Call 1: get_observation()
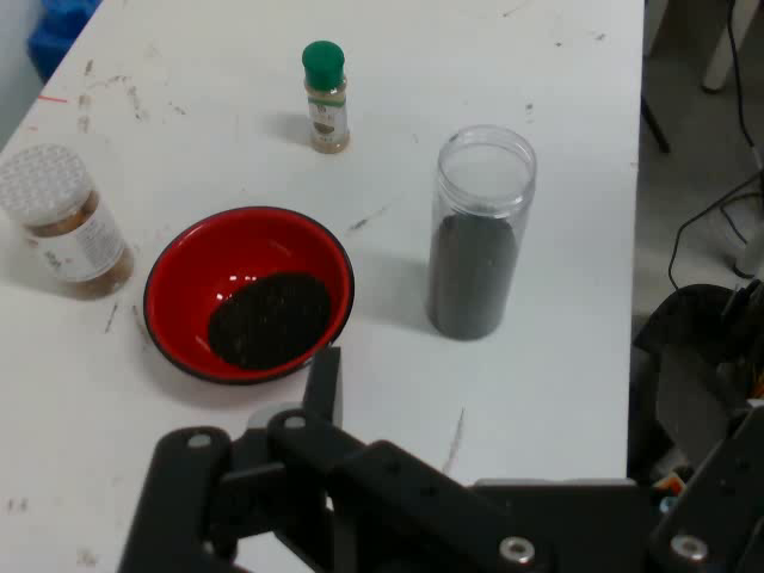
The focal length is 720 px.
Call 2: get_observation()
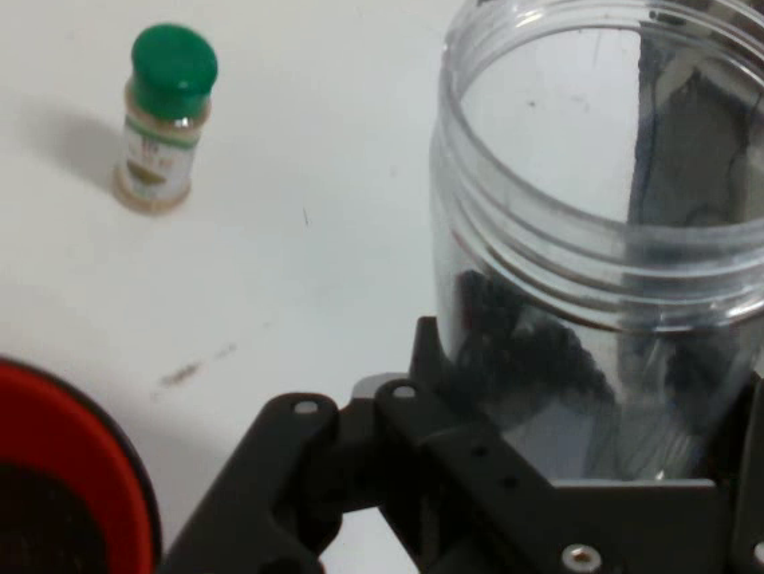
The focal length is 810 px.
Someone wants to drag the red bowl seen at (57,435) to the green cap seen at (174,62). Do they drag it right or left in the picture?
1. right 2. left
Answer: 1. right
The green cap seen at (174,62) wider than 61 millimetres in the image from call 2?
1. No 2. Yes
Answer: 1. No
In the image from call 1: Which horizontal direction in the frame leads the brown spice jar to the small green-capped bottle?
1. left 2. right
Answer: 2. right
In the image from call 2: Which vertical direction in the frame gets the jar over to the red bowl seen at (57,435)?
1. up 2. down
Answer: 2. down
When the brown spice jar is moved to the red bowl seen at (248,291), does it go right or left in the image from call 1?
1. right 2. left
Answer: 1. right
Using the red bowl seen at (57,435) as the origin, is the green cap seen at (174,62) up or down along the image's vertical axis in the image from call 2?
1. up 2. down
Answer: 1. up
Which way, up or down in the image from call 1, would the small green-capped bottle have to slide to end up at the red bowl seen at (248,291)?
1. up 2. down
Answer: 2. down
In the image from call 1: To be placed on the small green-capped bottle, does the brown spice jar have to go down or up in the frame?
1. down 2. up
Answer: 2. up
